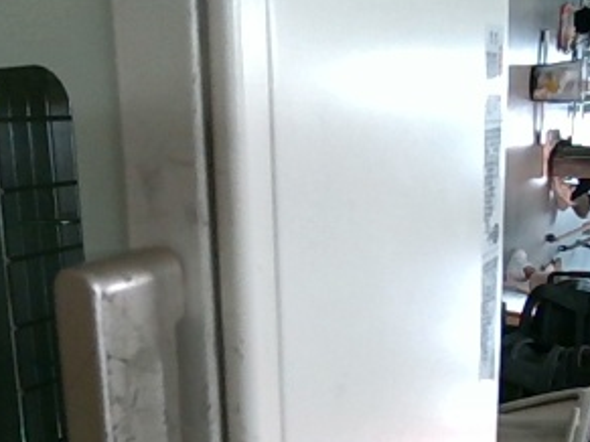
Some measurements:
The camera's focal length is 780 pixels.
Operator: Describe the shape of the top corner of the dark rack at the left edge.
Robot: rounded
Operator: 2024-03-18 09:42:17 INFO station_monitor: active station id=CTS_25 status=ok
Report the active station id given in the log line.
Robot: CTS_25
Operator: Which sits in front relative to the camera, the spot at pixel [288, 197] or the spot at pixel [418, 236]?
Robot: The spot at pixel [288, 197]
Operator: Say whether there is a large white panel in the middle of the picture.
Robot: Yes, a large white panel fills the middle of the picture.
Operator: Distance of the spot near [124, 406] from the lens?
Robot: 0.155 metres
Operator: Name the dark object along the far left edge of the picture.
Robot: a black wire rack or grid
